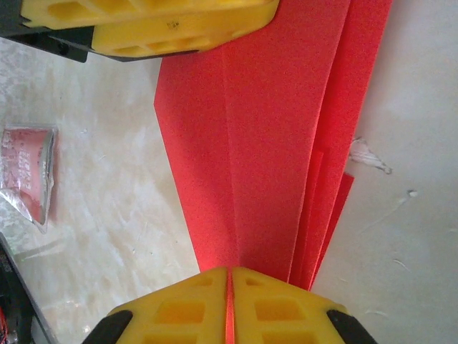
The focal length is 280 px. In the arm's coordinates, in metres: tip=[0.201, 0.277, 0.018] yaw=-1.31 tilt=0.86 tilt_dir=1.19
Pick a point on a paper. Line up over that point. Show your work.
Paper: at (279, 143)
Spot straight below the gripper: (248, 274)
Error right in the image ≈ 0.017 m
Error up in the image ≈ 0.045 m
Image right, in the arm's axes = (cos(yaw), sin(yaw)) = (cos(-1.31), sin(-1.31)) = (0.258, -0.966)
Image up, in the arm's axes = (-sin(yaw), cos(yaw)) = (0.966, 0.258)
Move = error right × image right + error up × image up = 0.017 × (0.258, -0.966) + 0.045 × (0.966, 0.258) = (0.048, -0.005) m
New position = tip + move = (0.201, 0.277) + (0.048, -0.005) = (0.249, 0.272) m
Distance to move = √(0.048² + (-0.005)²) = 0.048 m
Lined up before the move (within 0.02 m)? 0.048 ≥ 0.02, so no
